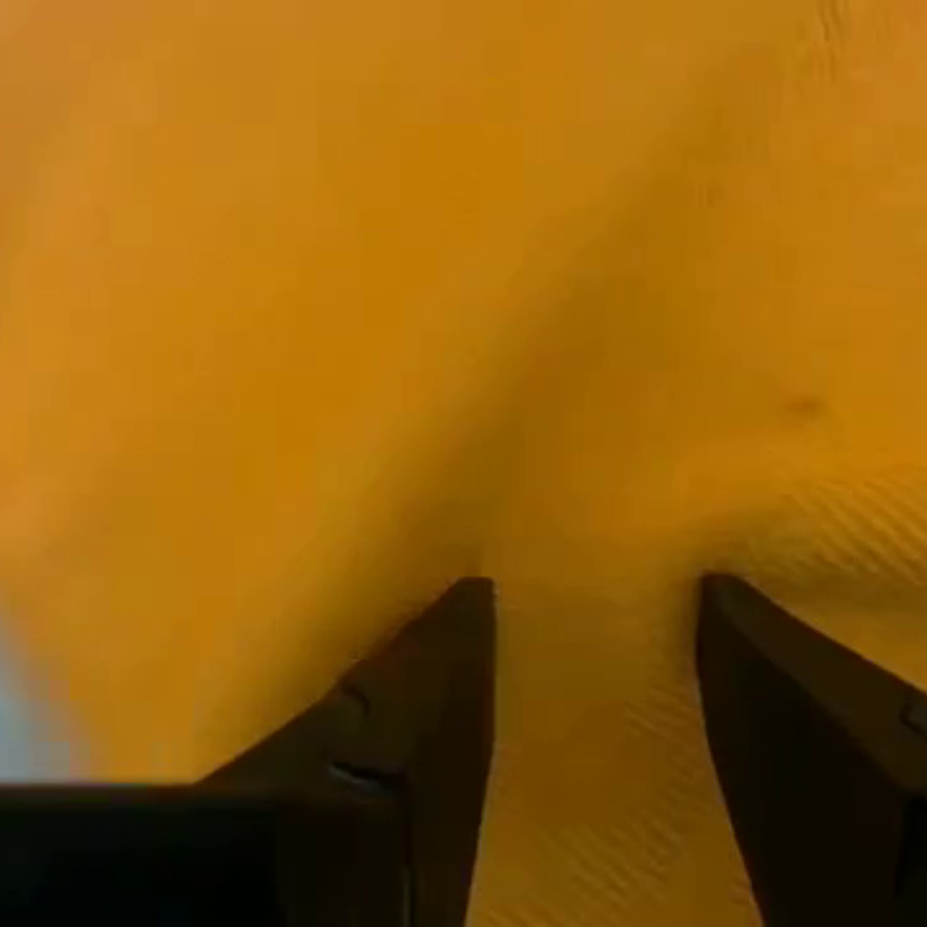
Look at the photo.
Prompt: What is the fingertip distance to the cloth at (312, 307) in millimeters?
Response: around 59 millimetres

